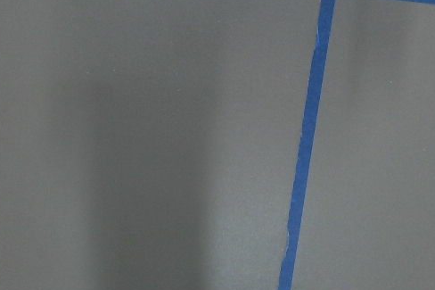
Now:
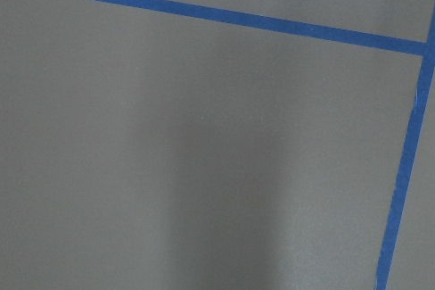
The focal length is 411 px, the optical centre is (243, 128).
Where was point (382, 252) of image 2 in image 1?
[293, 203]
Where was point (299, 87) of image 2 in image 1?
[193, 31]
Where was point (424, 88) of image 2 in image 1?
[326, 26]
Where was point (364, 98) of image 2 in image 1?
[263, 40]
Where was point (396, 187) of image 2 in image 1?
[302, 134]
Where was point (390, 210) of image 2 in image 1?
[298, 158]
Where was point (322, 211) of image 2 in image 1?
[227, 166]
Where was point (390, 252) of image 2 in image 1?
[301, 202]
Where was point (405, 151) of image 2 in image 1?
[309, 94]
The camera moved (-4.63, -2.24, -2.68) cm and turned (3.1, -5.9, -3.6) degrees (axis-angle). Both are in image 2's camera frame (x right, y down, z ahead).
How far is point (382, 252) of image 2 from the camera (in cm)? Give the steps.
In image 1: (293, 203)
Lens distortion: small
Corrected for the turn = (293, 203) rotated by (-3.1, 5.9, 3.6) degrees = (332, 232)
Disparity in x = 332 - 382 = -50 px
Pixels from centre = 332 - 243 = 89 px
Depth = (focal length * move right - pixels from centre * move ahead) / disparity = (411 * (-4.63) - 89 * (-2.68)) / (-50) = (-1902.93 - (-238.52)) / (-50) = -1664.41 / (-50) = 33.3 cm
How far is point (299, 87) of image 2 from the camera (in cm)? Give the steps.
In image 1: (193, 31)
Lens distortion: small
Corrected for the turn = (193, 31) rotated by (-3.1, 5.9, 3.6) degrees = (241, 53)
Disparity in x = 241 - 299 = -58 px
Pixels from centre = 241 - 243 = -2 px
Depth = (focal length * move right - pixels from centre * move ahead) / disparity = (411 * (-4.63) - (-2) * (-2.68)) / (-58) = (-1902.93 - 5.36) / (-58) = -1908.29 / (-58) = 32.9 cm
